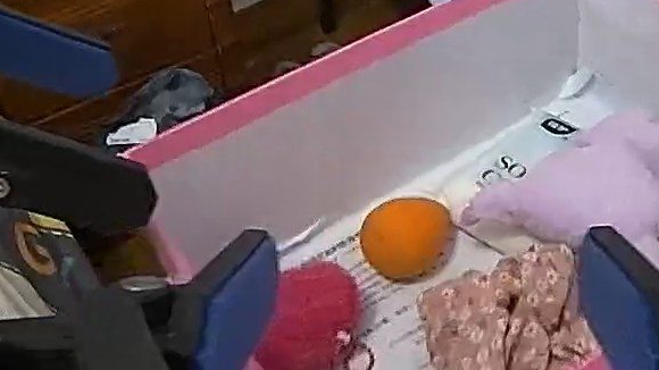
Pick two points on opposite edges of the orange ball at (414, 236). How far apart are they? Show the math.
Physical size ≈ 4.9 cm
Edge pixels: (362, 254), (453, 224)
Apparent size = √((453 - 362)² + (254 - 224)²) = 96 px
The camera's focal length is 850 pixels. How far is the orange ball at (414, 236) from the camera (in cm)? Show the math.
Distance = focal length · physical size / apparent size = 850 · 4.9 / 96 = 43.4 cm
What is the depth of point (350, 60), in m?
0.415
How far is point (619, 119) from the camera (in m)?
0.440
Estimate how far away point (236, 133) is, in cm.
39.1
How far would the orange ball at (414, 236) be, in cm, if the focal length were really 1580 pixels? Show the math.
Distance = focal length · physical size / apparent size = 1580 · 4.9 / 96 = 80.6 cm
